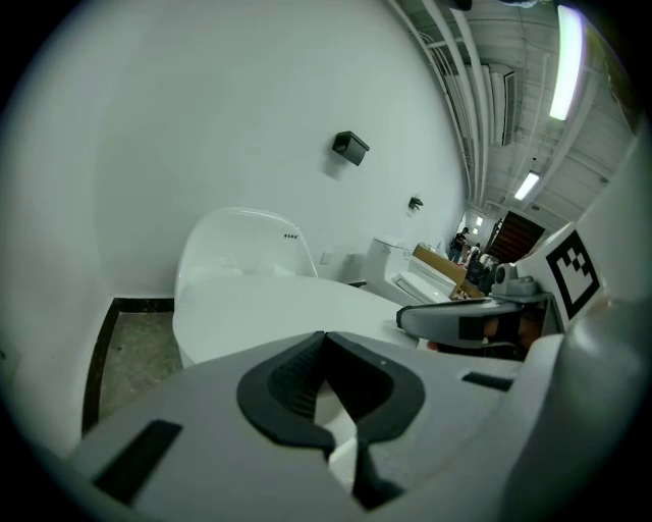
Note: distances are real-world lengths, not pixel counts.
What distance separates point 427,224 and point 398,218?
96.3 cm

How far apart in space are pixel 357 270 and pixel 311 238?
63.8 centimetres

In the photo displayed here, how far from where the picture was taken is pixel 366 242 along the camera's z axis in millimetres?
1263

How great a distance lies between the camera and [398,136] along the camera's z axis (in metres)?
0.920

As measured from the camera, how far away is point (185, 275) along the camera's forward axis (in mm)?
285

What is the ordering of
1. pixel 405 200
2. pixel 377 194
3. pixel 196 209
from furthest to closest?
pixel 405 200, pixel 377 194, pixel 196 209

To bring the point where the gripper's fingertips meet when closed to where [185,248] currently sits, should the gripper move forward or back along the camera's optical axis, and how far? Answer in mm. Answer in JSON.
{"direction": "forward", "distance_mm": 173}

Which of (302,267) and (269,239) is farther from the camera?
(302,267)

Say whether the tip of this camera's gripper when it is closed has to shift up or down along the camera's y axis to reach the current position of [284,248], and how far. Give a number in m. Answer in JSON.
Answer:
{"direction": "up", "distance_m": 0.087}

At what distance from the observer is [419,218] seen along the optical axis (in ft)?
5.649

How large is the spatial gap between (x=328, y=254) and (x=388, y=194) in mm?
705

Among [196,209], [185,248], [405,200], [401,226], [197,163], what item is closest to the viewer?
[185,248]

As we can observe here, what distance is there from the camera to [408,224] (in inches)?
62.86

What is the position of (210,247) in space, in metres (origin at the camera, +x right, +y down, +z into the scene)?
(-0.297, -0.029, 0.343)

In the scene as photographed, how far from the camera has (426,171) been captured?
1.368m

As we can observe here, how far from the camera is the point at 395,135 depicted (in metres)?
0.901

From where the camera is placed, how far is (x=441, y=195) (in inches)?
75.52

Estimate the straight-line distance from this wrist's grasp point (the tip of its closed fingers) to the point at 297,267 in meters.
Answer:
0.431

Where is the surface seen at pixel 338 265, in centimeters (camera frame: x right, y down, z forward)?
(10.2, 5.5, 118.7)

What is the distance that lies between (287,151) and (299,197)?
0.743 ft

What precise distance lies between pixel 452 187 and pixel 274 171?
3.028 metres

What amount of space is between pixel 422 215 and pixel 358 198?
128.7 centimetres

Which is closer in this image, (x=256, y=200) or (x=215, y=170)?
(x=215, y=170)

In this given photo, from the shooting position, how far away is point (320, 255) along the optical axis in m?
1.021

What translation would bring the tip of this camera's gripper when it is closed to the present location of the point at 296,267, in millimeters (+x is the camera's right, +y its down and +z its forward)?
(-107, -22, 417)

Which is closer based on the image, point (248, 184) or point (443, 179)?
point (248, 184)

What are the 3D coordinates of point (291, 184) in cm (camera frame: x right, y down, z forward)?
(-16.2, -35.9, 69.1)
